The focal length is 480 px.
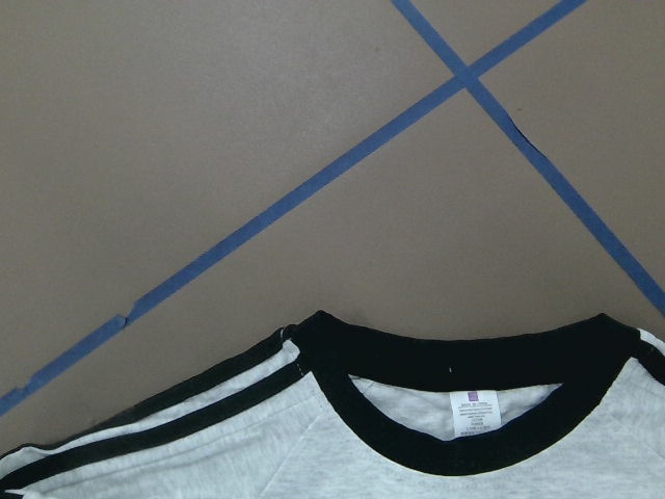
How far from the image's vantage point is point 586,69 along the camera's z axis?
304 millimetres

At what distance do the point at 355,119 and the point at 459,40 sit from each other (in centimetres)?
8.7

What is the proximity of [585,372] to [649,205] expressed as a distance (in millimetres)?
108

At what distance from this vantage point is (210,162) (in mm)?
312

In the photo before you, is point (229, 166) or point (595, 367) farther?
point (229, 166)

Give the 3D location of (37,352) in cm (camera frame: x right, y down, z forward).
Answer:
(-18.6, 6.6, 30.2)

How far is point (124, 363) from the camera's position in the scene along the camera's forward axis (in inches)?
11.55

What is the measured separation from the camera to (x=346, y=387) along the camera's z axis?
0.906 ft

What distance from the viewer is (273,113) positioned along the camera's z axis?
1.039ft

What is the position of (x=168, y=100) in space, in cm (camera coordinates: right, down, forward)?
(-10.9, -9.8, 31.9)

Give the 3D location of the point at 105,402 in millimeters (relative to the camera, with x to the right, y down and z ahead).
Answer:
(-138, 94, 290)

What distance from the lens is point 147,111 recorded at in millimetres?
319

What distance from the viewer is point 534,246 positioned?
0.938 feet

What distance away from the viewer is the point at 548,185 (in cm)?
29.2

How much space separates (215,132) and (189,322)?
0.407 feet

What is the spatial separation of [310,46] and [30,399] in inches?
11.36

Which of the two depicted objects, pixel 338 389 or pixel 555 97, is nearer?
pixel 338 389

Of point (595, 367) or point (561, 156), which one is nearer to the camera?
point (595, 367)

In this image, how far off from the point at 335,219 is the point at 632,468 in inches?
8.49

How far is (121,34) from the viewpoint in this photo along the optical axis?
1.102 feet

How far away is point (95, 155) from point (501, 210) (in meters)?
0.266
